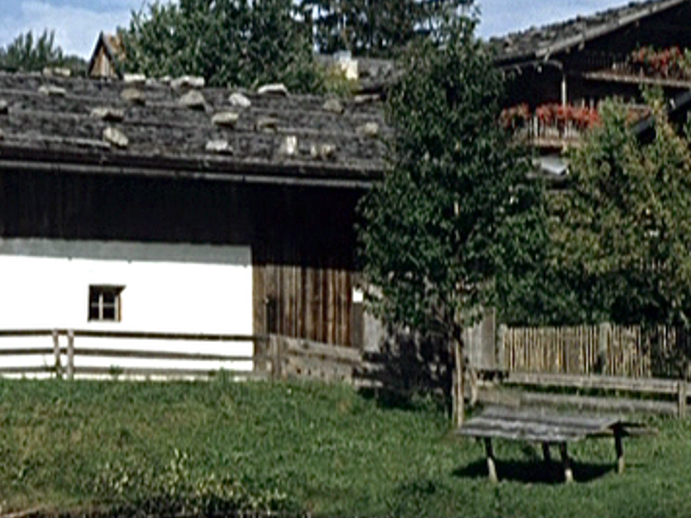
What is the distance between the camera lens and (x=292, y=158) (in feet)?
121

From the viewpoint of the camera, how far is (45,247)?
3544cm

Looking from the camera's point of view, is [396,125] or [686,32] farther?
[686,32]

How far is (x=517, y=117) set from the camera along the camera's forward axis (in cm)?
3448

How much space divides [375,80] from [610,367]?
85.9 ft

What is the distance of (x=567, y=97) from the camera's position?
186 feet

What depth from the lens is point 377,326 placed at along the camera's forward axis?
3603 cm

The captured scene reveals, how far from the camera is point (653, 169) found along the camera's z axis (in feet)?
113

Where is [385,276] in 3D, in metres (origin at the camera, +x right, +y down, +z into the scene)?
(0.63, 0.28, 32.13)

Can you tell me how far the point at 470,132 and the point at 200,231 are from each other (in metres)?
7.15

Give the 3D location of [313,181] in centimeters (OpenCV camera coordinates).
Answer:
(-58, -141, 3674)

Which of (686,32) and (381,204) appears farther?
(686,32)

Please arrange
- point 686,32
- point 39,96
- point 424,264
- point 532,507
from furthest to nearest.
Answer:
point 686,32
point 39,96
point 424,264
point 532,507

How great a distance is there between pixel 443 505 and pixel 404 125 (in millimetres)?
7719

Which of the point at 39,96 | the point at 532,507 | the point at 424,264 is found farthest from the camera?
the point at 39,96

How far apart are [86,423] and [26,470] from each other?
208cm

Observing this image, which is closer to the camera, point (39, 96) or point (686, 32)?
point (39, 96)

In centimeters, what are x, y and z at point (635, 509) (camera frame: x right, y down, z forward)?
(360, 310, 2514)

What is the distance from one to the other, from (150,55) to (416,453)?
3629 centimetres

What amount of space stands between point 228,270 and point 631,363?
7.58 metres

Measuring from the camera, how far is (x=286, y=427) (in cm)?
3060

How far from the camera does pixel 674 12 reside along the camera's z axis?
57.5m

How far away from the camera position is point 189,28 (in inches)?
2474
